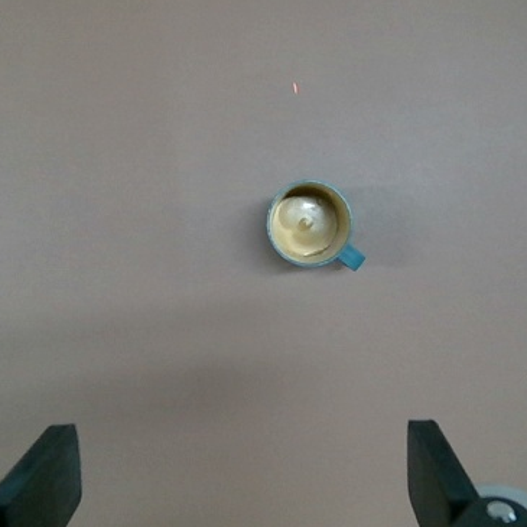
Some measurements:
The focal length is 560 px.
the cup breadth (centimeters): 9.0
